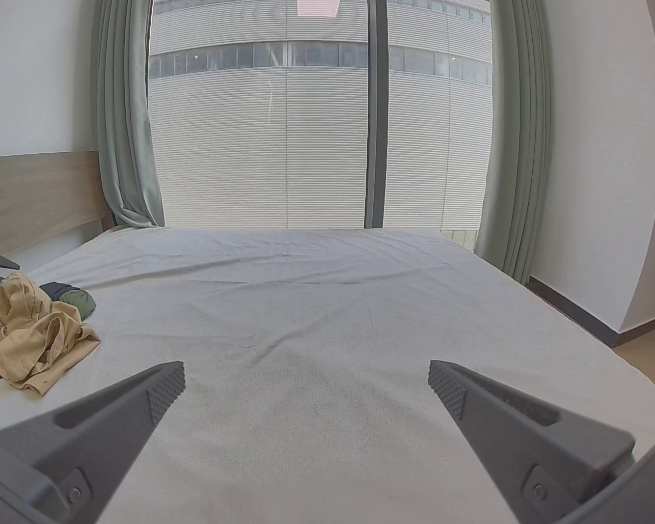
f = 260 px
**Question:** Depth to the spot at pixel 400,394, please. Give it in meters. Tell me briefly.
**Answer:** It's roughly 0.429 m from the lens.

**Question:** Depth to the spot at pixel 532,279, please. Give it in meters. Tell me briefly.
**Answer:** It's roughly 1.580 m from the lens.

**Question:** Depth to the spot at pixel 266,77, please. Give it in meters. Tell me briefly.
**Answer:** It's roughly 1.268 m from the lens.

